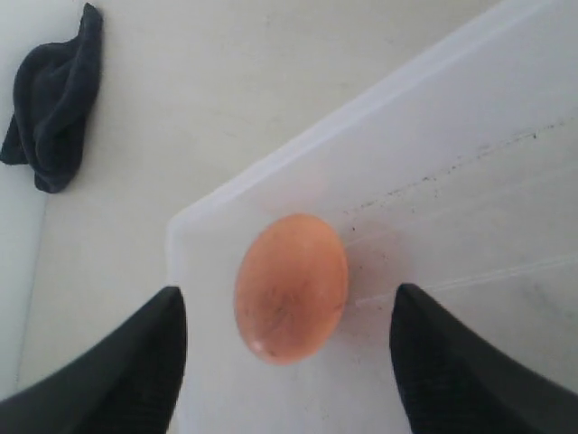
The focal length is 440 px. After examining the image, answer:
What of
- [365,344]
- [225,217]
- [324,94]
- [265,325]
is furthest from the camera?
[225,217]

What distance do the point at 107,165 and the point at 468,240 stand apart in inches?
14.36

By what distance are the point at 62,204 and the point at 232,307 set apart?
0.36m

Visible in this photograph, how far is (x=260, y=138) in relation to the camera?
251 millimetres

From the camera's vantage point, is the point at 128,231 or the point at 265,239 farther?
the point at 128,231

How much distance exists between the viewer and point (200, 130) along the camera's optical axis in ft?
0.99

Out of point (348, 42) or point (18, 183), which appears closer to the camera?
point (348, 42)

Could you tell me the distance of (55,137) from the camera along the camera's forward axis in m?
0.45

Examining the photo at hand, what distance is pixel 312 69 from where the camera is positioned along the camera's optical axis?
0.735 feet

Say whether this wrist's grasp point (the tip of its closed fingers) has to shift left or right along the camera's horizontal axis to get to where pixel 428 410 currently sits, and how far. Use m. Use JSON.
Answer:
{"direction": "right", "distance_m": 0.029}

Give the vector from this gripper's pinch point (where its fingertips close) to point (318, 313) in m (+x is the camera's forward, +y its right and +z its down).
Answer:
(0.028, 0.011, 0.007)

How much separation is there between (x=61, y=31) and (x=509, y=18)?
520 mm

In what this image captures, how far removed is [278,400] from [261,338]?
0.08m

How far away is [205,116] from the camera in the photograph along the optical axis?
30.0 centimetres

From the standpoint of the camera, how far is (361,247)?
0.19 m

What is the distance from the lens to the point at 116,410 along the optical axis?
7.8cm

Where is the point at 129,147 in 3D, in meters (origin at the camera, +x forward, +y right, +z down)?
(0.394, -0.139, -0.044)

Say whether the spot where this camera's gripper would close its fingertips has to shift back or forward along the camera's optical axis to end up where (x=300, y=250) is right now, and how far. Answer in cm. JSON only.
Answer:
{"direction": "forward", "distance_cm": 3.3}

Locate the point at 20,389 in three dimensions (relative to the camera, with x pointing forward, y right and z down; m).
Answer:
(0.562, -0.335, 0.240)

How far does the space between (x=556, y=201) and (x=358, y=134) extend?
0.273 feet

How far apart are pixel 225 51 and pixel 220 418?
221 mm

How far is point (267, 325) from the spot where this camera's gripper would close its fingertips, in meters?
0.03

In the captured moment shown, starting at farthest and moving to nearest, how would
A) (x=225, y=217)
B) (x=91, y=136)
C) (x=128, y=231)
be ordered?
(x=91, y=136)
(x=128, y=231)
(x=225, y=217)

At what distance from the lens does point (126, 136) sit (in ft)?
1.31

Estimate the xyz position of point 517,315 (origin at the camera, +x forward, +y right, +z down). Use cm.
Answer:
(13.8, 7.1, 3.6)

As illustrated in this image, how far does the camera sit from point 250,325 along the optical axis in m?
0.15

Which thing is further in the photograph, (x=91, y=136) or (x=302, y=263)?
(x=91, y=136)
